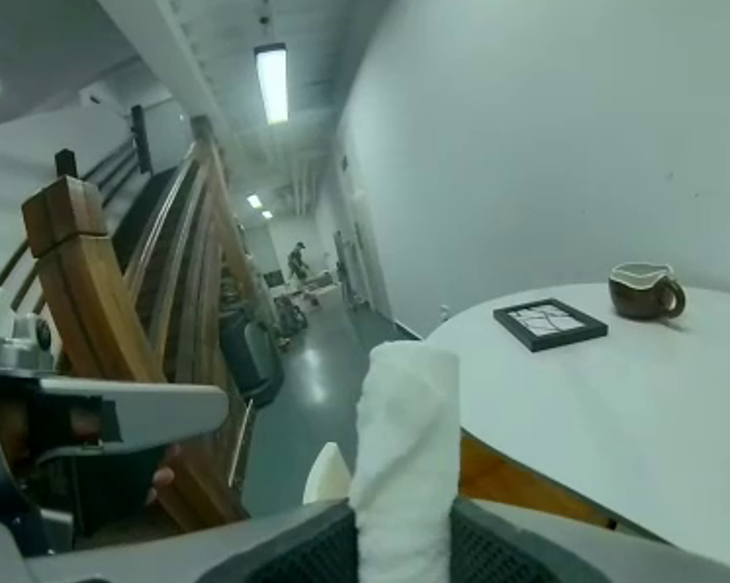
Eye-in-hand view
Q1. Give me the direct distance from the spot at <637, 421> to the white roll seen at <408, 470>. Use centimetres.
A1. About 22.2 centimetres, straight-line.

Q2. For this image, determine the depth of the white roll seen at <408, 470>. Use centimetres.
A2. Roughly 8.4 centimetres.

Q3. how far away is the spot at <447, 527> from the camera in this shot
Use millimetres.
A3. Roughly 78 millimetres.

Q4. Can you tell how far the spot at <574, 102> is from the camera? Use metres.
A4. It's about 0.593 metres away.

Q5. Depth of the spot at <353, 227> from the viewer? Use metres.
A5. 3.820 metres from the camera.

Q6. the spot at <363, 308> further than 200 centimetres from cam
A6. yes

